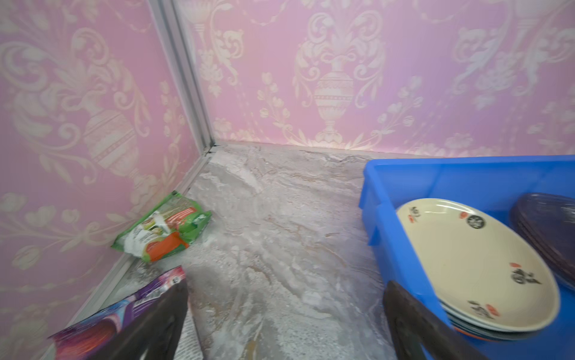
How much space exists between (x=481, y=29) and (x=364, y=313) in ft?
1.462

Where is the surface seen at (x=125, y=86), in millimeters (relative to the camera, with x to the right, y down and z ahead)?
(-260, -137, 328)

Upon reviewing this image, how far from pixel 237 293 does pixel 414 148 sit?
465 mm

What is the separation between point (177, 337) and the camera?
3.43 inches

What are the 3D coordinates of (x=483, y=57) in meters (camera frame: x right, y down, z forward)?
(0.342, -0.192, 0.348)

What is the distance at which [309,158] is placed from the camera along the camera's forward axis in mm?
454

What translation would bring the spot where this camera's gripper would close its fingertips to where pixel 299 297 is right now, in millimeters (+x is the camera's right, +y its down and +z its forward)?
(17, 88, 154)

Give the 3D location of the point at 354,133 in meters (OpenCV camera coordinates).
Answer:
(0.162, -0.095, 0.476)

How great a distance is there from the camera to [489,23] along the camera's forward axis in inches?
12.64

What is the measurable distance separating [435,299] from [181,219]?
1.027 feet

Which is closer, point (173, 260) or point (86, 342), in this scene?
point (86, 342)

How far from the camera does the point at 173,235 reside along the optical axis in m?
0.291

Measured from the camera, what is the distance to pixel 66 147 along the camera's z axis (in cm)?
25.8

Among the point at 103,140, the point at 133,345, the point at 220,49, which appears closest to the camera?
the point at 133,345

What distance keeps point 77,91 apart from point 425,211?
1.637 feet

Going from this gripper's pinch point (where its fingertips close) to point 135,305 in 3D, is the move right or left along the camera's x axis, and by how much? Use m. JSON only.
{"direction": "left", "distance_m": 0.162}

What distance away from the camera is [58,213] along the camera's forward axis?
25.5cm

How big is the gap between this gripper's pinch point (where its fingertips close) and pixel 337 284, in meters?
0.193

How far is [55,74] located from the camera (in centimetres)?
24.0

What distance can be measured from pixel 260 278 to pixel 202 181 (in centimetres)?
22.6

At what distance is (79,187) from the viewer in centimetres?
27.5

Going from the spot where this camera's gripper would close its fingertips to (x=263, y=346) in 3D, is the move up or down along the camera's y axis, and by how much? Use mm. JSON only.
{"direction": "down", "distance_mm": 118}

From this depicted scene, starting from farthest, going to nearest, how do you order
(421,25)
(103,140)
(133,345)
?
1. (421,25)
2. (103,140)
3. (133,345)

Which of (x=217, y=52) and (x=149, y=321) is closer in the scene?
(x=149, y=321)

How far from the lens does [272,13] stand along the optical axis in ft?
1.200

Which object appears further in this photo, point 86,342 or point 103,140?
point 103,140

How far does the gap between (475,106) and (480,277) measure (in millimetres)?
323
